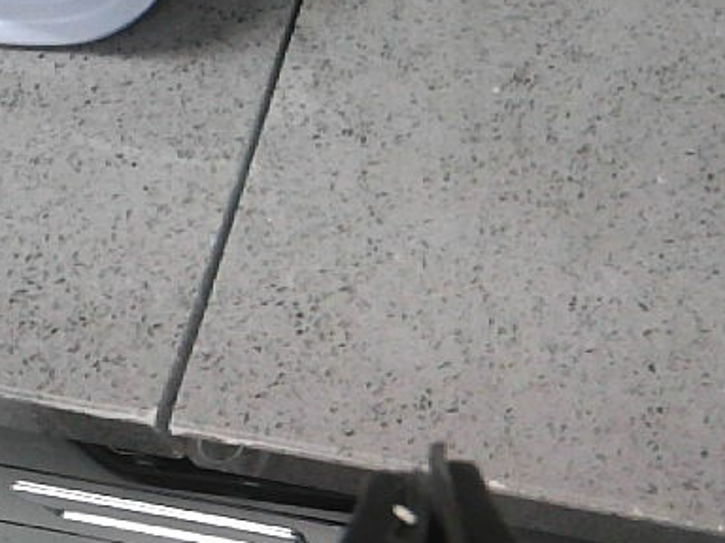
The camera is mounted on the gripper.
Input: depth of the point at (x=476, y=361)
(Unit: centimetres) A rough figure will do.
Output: It's 28 centimetres away.
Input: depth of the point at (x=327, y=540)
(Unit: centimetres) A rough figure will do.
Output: It's 54 centimetres away.
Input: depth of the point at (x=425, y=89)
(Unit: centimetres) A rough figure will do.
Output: It's 32 centimetres away.
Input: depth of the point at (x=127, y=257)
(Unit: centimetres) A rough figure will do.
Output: It's 30 centimetres away.
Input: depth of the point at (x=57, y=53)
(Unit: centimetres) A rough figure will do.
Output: It's 34 centimetres away.
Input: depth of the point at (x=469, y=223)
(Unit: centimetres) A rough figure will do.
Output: It's 30 centimetres away.
